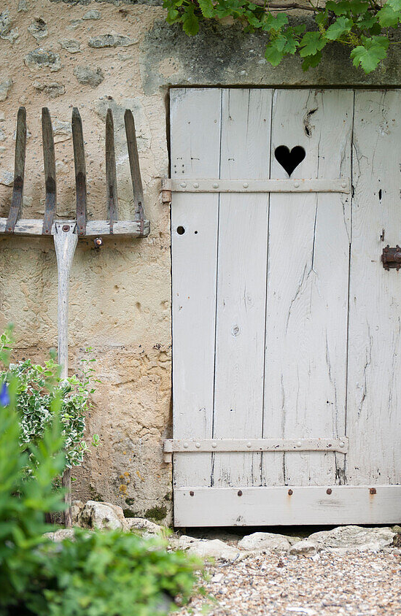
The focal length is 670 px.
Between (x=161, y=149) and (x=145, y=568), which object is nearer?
(x=145, y=568)

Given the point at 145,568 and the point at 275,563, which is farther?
the point at 275,563

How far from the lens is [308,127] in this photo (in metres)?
2.73

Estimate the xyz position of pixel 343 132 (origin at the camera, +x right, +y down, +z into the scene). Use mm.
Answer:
(590, -722, 2735)

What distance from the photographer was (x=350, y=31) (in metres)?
2.58

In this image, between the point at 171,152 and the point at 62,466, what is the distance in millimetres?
1685

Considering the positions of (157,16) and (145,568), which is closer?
(145,568)

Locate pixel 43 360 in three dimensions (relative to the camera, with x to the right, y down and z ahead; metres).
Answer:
(-0.63, 0.21, 2.71)

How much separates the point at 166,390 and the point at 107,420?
263 mm

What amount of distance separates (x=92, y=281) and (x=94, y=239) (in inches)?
6.7

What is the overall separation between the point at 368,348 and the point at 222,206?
84 centimetres

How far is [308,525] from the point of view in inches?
109

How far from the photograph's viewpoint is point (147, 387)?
2717 millimetres

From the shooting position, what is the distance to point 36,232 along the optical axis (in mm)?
2567

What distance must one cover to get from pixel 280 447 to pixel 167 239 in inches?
37.7

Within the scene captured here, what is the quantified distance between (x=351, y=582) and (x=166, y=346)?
3.63 ft

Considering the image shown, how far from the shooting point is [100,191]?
2.69m

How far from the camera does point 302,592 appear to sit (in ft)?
7.39

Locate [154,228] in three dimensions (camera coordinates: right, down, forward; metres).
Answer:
(-0.19, -0.32, 2.71)

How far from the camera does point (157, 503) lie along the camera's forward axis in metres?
2.72

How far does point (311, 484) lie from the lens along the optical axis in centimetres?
275
